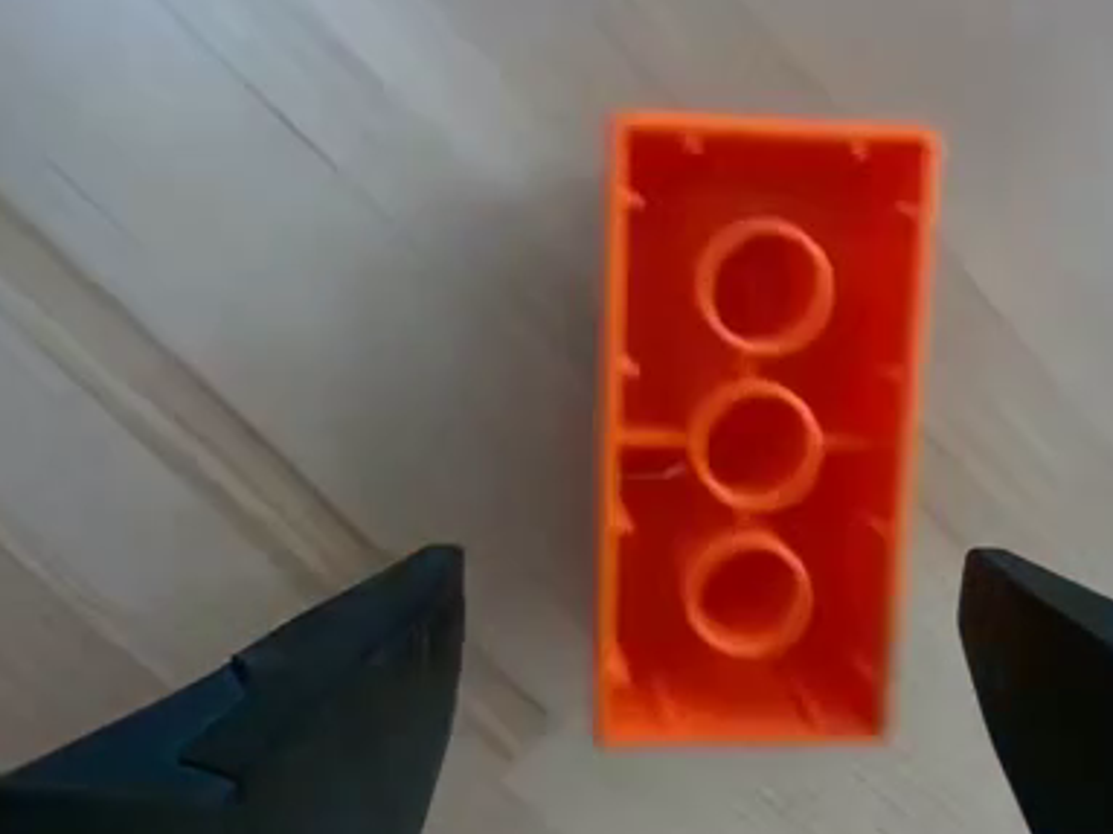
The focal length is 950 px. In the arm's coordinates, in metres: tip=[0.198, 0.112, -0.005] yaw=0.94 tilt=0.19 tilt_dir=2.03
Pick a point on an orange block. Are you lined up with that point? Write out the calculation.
Orange block: at (771, 213)
Spot straight below the gripper: (732, 593)
Error right in the image ≈ 0.001 m
Error up in the image ≈ 0.043 m
Image right, in the arm's axes = (cos(yaw), sin(yaw)) = (cos(0.94), sin(0.94)) = (0.590, 0.808)
Image up, in the arm's axes = (-sin(yaw), cos(yaw)) = (-0.808, 0.590)
Move = error right * image right + error up * image up = 0.001 * (0.590, 0.808) + 0.043 * (-0.808, 0.590) = (-0.034, 0.026) m
Target = tip + move = (0.198, 0.112) + (-0.034, 0.026) = (0.164, 0.138) m
Length of the move = sqrt((-0.034)^2 + 0.026^2) = 0.043 m
Lined up (within 0.02 m)? 0.043 >= 0.02, so no
